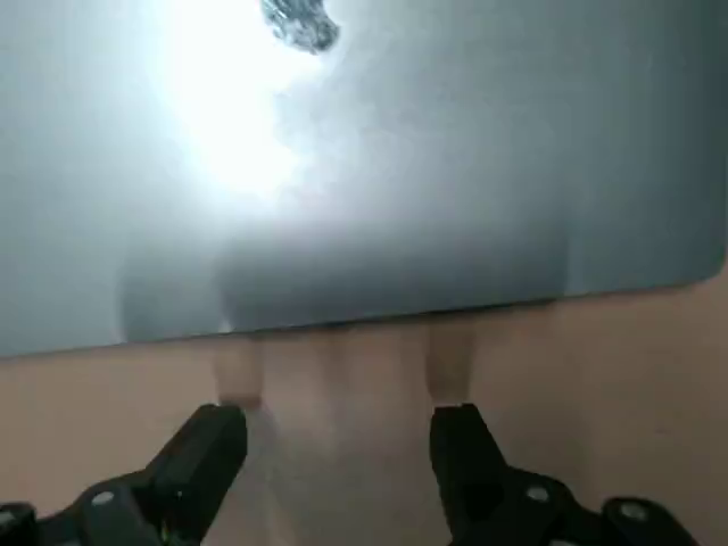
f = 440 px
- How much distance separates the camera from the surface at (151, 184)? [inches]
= 6.3
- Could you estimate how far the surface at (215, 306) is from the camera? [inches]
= 6.6
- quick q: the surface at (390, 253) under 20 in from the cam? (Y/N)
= Y
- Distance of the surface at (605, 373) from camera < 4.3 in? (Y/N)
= N
